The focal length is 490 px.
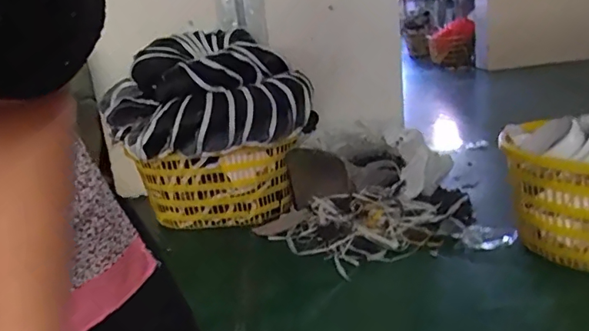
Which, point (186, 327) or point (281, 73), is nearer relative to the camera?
point (186, 327)

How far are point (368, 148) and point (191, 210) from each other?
0.71 metres

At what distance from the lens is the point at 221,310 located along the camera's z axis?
3.932 feet

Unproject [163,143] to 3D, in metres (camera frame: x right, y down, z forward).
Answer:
(-0.383, -0.064, 1.438)

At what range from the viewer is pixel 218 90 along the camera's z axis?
1459 mm

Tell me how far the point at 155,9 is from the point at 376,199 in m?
1.03

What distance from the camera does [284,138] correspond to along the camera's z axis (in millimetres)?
1546

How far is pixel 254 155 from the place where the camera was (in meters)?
1.53

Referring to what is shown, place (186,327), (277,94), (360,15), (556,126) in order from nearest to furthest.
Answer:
(186,327), (556,126), (277,94), (360,15)

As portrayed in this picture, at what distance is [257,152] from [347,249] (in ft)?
1.34

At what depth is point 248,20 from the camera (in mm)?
1746

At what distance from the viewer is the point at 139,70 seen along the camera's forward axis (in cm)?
157.2

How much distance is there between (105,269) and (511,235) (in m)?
1.10

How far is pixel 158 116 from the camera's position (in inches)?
57.09

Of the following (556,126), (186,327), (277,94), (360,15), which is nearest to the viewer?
(186,327)

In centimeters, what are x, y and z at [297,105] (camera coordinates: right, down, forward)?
(0.8, -18.8, 153.3)

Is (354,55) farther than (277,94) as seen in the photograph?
Yes

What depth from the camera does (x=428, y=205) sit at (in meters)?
1.58

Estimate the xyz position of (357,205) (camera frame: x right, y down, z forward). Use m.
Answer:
(0.195, 0.126, 1.536)

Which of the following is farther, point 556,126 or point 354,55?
point 354,55

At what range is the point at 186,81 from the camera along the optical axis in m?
1.48

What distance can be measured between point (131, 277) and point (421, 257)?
2.977 ft

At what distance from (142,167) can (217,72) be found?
409 mm
